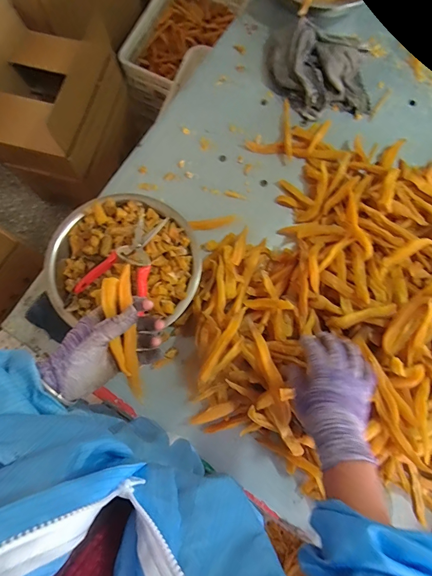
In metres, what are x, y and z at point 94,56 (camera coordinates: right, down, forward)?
(-0.377, -0.715, 1.094)

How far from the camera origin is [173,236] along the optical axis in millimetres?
630

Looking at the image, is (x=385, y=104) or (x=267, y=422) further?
(x=385, y=104)

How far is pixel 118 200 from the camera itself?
649 mm

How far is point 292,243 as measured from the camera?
2.288 ft

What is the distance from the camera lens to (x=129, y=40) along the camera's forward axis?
1.391 metres

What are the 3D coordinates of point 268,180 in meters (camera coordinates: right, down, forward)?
(0.107, -0.220, 0.725)

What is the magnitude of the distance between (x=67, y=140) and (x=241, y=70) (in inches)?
23.67

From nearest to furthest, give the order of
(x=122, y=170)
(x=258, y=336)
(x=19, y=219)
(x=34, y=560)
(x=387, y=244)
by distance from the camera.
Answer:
(x=34, y=560) → (x=258, y=336) → (x=387, y=244) → (x=122, y=170) → (x=19, y=219)

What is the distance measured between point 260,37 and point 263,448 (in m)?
0.868

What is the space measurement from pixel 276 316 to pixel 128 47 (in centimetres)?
133.3

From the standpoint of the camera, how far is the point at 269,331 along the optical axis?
1.987 feet

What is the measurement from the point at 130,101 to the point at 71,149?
1.715 ft

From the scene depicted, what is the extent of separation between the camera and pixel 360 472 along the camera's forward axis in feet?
1.245

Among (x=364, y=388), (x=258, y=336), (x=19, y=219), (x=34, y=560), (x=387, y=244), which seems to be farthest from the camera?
(x=19, y=219)

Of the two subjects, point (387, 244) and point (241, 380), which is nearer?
point (241, 380)

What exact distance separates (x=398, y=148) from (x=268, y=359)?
0.505 meters

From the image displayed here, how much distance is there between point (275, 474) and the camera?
2.022 feet

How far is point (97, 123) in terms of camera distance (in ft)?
3.982

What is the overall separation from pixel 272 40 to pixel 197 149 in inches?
12.29

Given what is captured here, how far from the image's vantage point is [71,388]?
41.3cm

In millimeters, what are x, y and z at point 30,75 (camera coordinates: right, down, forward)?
(-650, -741, 1235)
